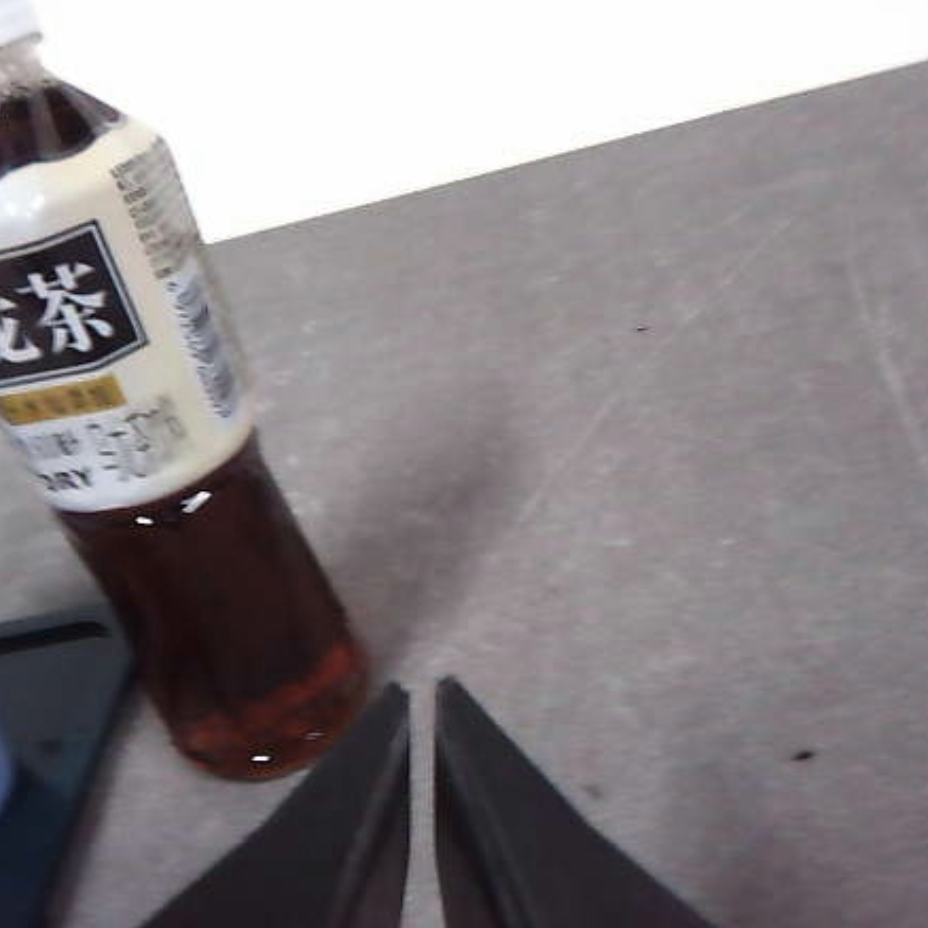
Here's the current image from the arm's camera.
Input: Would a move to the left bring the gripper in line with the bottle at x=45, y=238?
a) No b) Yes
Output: b
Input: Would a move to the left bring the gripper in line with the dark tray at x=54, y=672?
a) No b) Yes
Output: b
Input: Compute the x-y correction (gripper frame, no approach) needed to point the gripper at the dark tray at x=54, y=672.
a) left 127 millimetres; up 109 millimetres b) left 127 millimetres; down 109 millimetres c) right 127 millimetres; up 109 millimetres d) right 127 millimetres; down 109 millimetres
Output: b
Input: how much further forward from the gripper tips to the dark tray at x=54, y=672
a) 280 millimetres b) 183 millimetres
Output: b
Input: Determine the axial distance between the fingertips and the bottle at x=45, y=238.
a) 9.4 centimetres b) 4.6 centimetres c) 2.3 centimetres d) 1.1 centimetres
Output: a
